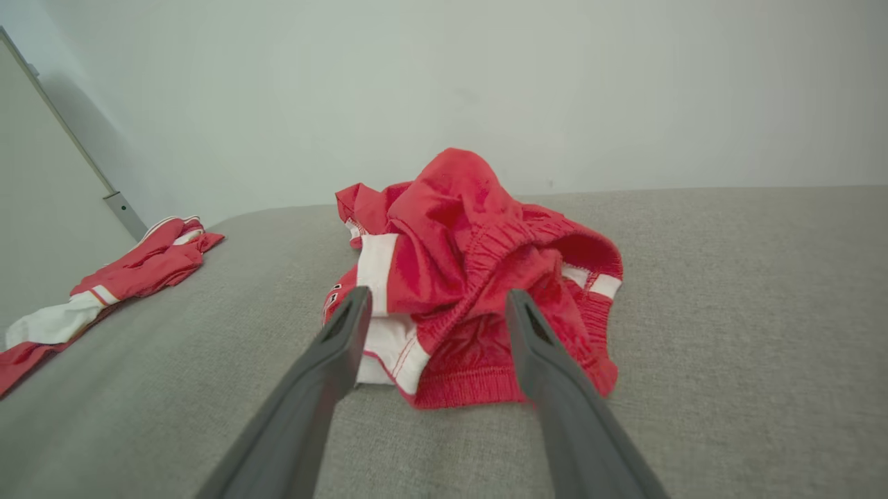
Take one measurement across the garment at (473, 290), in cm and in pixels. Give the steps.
Actual size ≈ 12.8 cm
Opposite edges: (473, 153), (473, 403)
Size in the image = 403 − 153 = 250 px
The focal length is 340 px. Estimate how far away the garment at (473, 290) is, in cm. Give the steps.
Distance from the camera = focal length × actual size ÷ size in the image = 340 × 12.8 ÷ 250 = 17.4 cm
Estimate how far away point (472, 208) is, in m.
0.164
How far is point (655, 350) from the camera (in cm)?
16.7
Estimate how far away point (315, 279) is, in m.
0.292
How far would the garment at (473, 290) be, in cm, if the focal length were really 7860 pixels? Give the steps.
Distance from the camera = focal length × actual size ÷ size in the image = 7860 × 12.8 ÷ 250 = 402.4 cm
